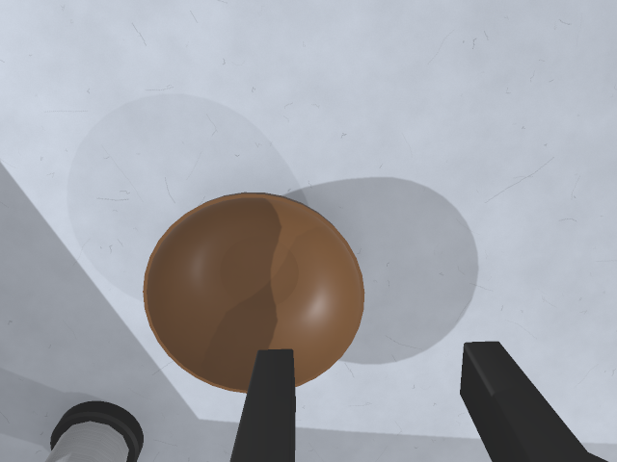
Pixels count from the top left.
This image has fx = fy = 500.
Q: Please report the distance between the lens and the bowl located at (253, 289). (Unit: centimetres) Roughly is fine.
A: 48 cm.
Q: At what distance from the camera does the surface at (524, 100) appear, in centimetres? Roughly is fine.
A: 43 cm.
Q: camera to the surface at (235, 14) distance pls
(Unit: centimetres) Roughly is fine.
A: 41 cm.
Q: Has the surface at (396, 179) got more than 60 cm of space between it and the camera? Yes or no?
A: No.
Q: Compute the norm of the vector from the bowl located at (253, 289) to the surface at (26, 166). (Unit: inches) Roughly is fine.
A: 9 in.
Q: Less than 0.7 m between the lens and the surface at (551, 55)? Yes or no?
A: Yes.
